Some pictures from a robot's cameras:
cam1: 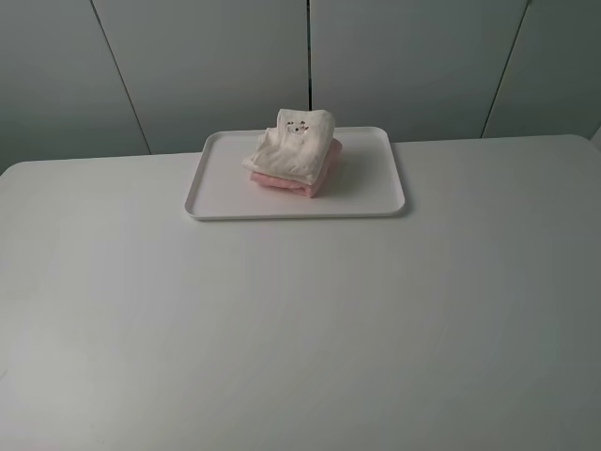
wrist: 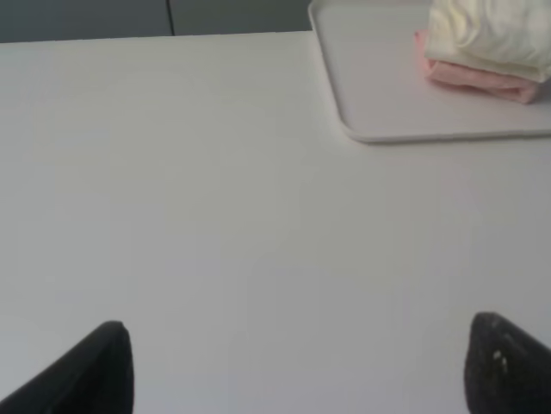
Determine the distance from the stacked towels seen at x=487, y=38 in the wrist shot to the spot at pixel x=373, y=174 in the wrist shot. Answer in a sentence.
My estimate is 179 mm.
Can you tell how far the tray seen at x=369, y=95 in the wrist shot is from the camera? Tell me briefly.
576 mm from the camera.
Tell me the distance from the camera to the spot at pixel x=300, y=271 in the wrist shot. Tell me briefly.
Estimated at 424 mm.
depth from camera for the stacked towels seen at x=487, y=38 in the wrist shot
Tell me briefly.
522 mm from the camera.
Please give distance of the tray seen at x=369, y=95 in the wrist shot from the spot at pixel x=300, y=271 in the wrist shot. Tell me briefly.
approx 245 mm
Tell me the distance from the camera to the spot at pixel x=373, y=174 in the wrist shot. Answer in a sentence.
That's 500 mm.
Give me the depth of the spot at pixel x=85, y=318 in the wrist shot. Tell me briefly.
Estimated at 386 mm.
